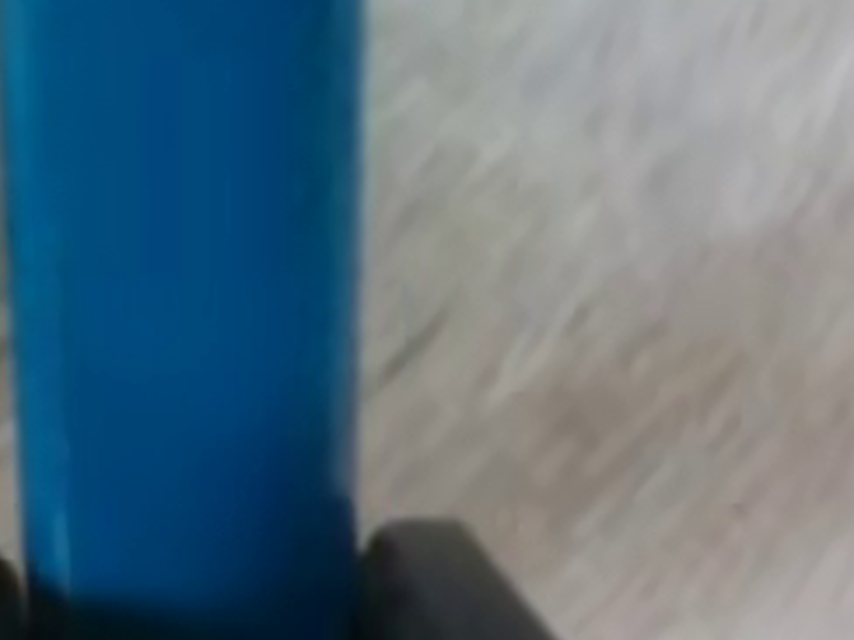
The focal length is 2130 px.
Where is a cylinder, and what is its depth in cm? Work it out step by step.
Pixel: (180, 215)
Opposite edges: (12, 313), (355, 313)
Size in pixels = 355 - 12 = 343 px
Real size: about 1.4 cm
Distance from the camera = focal length * real size / size in pixels = 2130 * 1.4 / 343 = 8.7 cm
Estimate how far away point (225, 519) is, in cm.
8.7
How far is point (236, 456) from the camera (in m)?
0.086
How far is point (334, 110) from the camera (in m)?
0.082
